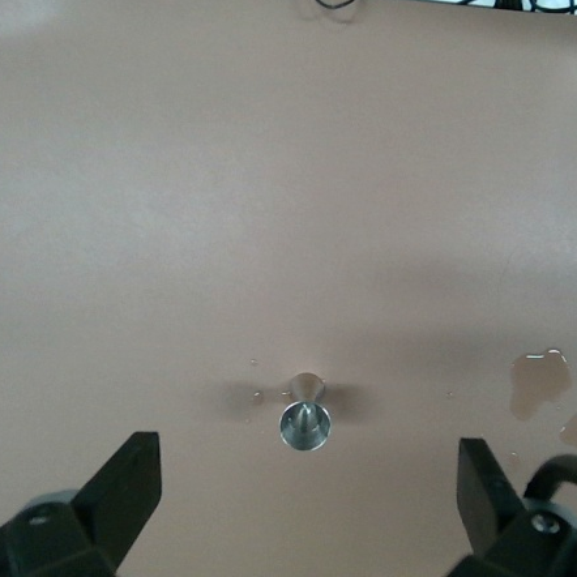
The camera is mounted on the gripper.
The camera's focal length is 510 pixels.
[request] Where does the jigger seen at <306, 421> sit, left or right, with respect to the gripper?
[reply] left
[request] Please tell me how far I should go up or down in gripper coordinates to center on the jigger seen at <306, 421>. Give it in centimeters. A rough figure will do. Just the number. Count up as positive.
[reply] -11
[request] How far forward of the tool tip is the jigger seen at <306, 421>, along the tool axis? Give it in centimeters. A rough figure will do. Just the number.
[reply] 31
